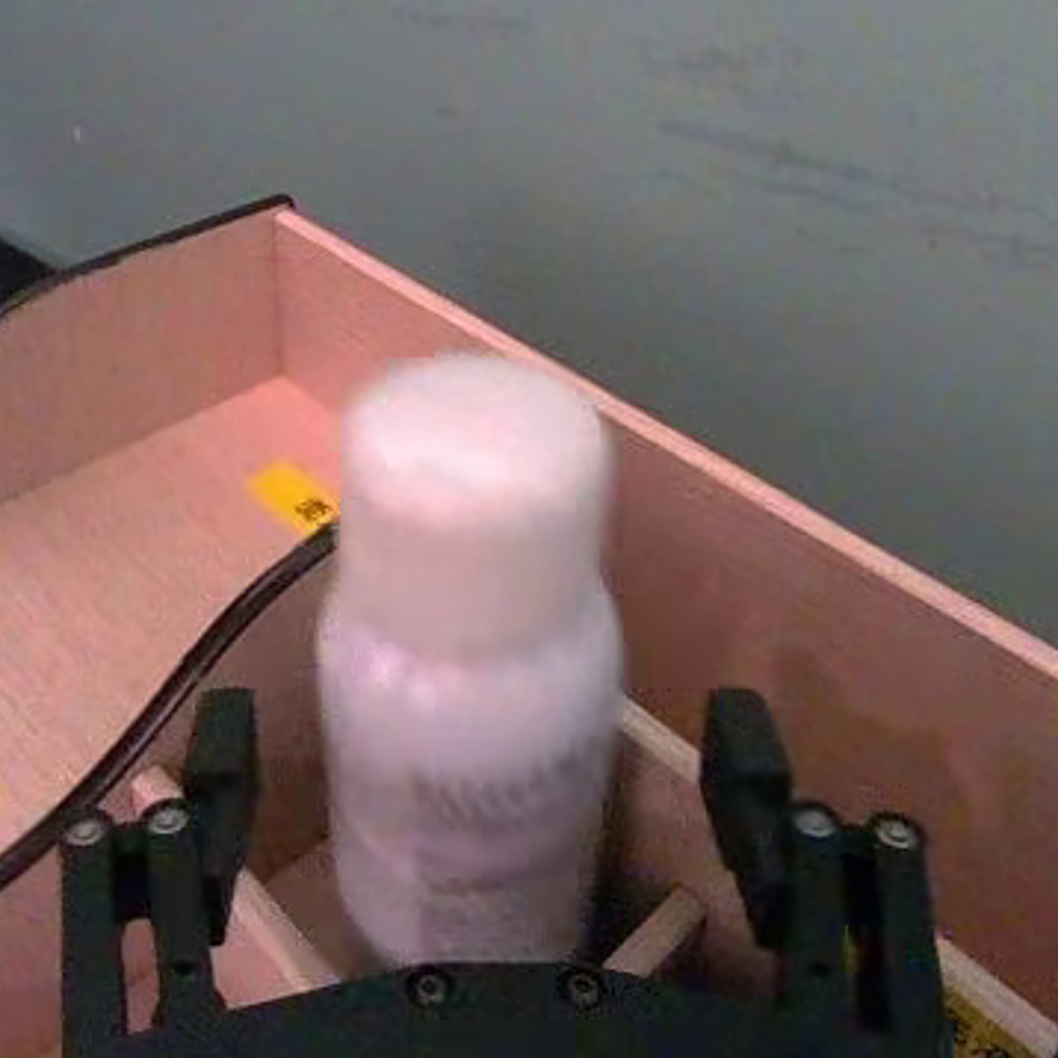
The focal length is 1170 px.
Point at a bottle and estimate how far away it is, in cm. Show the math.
Location: (471, 660)
Endpoints: (320, 664), (622, 653)
Size in the image = √((622 - 320)² + (664 - 653)²) = 302 px
True size ≈ 4.1 cm
Distance = focal length × true size / size in the image = 1170 × 4.1 / 302 = 15.9 cm
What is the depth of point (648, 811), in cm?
19.3
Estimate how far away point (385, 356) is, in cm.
29.9
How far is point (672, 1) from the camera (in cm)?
29.1
